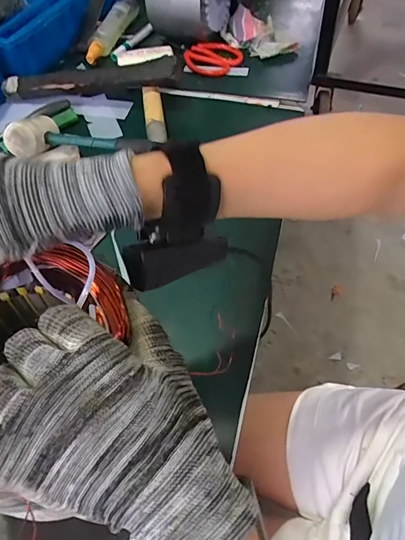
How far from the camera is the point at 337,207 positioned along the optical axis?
28.9 centimetres

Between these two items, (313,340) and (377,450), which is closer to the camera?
(377,450)

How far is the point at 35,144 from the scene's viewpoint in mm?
530

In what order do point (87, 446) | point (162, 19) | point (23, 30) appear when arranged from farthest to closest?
1. point (162, 19)
2. point (23, 30)
3. point (87, 446)

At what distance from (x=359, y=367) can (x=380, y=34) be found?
202.1 centimetres

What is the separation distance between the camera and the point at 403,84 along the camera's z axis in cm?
196.5

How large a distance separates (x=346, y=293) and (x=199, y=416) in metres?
1.137

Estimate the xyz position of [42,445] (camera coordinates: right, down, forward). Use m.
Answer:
(-0.067, 0.074, 0.178)

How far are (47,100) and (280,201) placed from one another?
20.21 inches

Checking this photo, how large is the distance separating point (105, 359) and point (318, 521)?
46.0 cm

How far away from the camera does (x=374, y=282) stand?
126.7 centimetres

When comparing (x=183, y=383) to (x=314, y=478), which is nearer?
(x=183, y=383)

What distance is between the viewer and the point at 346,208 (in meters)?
0.289

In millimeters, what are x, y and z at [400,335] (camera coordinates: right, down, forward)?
(565, 186, 1183)

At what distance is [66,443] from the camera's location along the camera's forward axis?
7.00 inches

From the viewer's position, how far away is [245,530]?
196mm

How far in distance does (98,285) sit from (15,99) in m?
0.543

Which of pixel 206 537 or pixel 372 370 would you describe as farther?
pixel 372 370

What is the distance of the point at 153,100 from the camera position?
0.590 metres

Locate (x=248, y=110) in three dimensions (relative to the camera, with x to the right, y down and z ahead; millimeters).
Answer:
(69, -241, 614)

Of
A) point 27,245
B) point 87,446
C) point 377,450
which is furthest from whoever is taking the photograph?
point 377,450

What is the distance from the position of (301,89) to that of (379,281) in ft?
2.606

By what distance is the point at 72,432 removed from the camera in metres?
0.177
